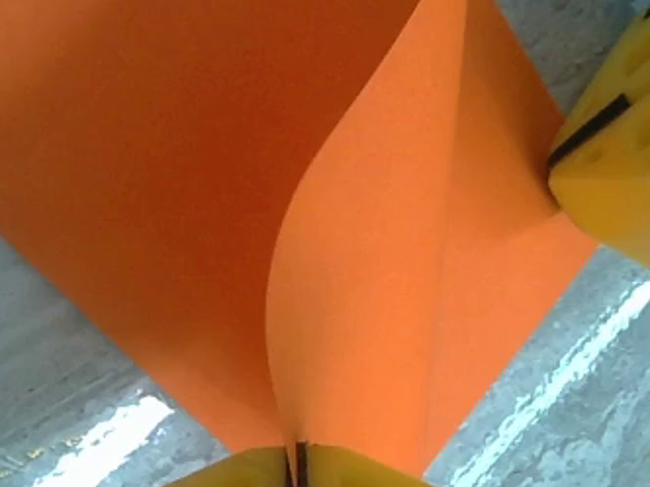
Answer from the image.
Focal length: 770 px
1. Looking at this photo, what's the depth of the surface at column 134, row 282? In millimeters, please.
119 mm
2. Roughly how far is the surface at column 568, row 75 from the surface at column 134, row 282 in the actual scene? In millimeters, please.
99 mm
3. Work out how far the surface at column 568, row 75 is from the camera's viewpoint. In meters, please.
0.161 m
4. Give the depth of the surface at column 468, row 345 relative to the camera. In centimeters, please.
15.6 cm
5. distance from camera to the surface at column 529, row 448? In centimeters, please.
17.0 cm
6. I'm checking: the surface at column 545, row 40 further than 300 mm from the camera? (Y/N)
N
